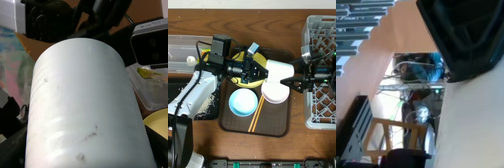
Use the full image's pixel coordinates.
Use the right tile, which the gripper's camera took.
What depth does the camera see the surface at (339, 5) at (cm)?
42.8
How much distance separates the camera from the surface at (480, 2) (cm)?
14.3
The surface at (350, 167) to the surface at (372, 37), how far (cm)?
36.1
Judge whether the surface at (407, 14) lies more than 38 centimeters away from the camera.
Yes.
How far from the camera would you say the surface at (372, 37) is (cm)?
73.1
I'm trying to tell which is farther from the camera, the surface at (341, 101) or the surface at (350, 167).
surface at (341, 101)
Can you tell how far the surface at (452, 112) is from the camera (cm)?
9.7
